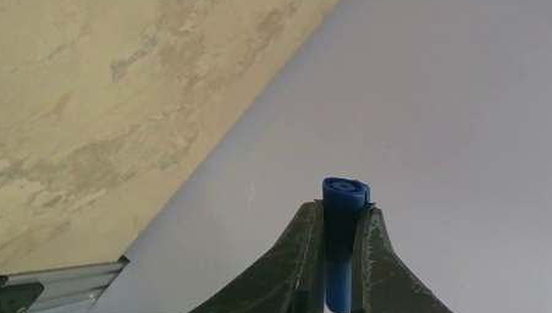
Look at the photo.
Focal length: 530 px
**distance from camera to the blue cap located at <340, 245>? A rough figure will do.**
That's 13 cm.

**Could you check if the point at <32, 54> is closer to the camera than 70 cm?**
Yep.

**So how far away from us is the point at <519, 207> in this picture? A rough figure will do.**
It's roughly 78 cm from the lens.

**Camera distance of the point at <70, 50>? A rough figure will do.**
I'd estimate 44 cm.

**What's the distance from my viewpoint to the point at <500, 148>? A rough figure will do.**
About 79 cm from the camera.

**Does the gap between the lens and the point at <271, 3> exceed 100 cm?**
Nope.

